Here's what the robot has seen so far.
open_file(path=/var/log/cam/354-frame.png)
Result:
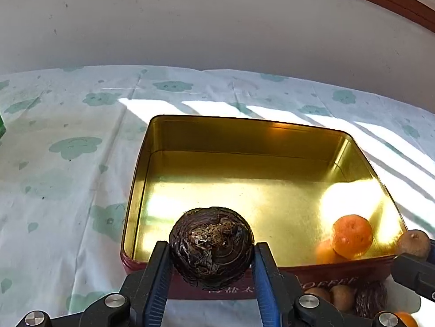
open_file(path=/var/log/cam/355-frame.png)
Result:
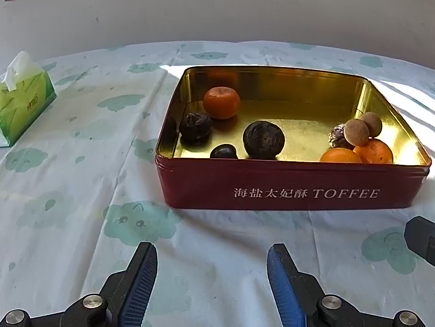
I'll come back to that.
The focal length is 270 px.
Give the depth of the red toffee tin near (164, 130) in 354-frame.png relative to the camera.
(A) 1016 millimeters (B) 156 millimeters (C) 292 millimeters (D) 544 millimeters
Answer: C
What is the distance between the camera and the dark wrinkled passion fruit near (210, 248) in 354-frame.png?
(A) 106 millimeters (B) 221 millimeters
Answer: A
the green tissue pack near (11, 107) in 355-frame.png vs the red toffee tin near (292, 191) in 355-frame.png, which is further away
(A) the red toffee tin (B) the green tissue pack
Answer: B
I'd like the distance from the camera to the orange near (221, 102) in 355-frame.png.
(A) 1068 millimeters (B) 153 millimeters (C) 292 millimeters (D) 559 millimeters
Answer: C
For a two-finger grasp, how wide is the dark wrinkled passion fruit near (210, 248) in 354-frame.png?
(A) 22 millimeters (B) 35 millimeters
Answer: B
